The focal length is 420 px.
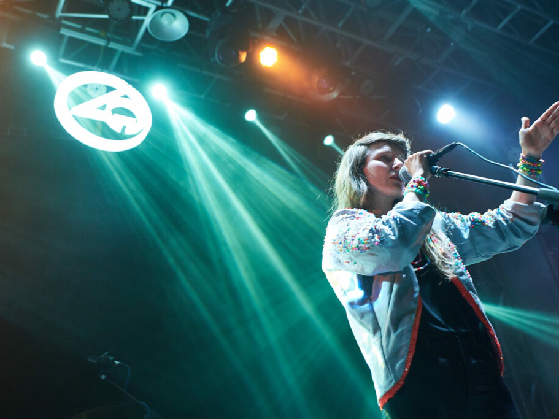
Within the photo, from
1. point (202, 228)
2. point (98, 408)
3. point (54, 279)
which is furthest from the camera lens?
point (202, 228)

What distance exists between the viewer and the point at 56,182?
498 cm

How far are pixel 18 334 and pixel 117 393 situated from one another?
1158 mm

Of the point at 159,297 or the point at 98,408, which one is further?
the point at 159,297

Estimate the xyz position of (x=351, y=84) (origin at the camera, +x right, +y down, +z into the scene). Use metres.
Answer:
(0.99, -1.71, 5.75)

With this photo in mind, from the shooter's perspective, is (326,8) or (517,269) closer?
(326,8)

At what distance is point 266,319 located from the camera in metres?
5.37

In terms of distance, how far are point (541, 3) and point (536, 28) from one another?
0.52 m

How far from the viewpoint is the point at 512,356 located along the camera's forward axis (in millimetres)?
5684

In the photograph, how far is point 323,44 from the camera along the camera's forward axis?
17.5 ft

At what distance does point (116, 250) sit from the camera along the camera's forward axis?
5.01 meters

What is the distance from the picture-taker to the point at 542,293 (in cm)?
600

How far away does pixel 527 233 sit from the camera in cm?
180

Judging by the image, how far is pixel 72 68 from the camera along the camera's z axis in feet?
16.6

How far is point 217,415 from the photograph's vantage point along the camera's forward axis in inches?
187

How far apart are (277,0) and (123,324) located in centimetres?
399

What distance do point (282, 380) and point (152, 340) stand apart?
1.64 metres

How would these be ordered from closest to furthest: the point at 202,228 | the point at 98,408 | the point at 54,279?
the point at 98,408 < the point at 54,279 < the point at 202,228

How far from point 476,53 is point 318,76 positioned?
2.10 metres

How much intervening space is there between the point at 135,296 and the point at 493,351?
4213 mm

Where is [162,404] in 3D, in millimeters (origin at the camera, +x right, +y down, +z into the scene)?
(-1262, 2103, 4571)

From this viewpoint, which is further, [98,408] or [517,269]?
[517,269]

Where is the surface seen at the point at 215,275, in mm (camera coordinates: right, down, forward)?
(-815, 839, 5358)
